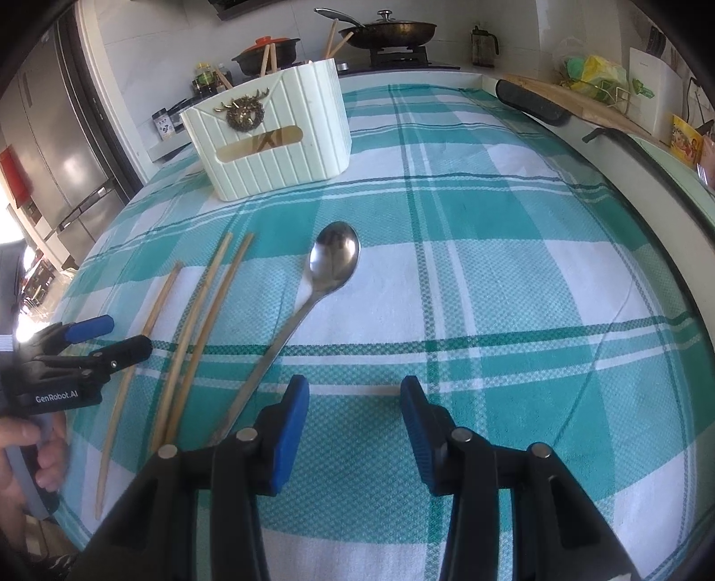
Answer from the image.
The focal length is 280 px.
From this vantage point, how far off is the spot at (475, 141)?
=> 27.2 centimeters.
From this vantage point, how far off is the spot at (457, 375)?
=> 12.5 centimeters.
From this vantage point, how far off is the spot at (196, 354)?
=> 15.9 centimeters.
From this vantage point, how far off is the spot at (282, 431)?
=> 7.9 centimeters.
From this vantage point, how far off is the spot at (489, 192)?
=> 20.6 centimeters.
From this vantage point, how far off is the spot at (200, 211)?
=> 28.5 centimeters.
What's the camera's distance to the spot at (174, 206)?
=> 32.2 centimeters.
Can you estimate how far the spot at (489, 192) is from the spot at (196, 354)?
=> 26.4 centimeters.
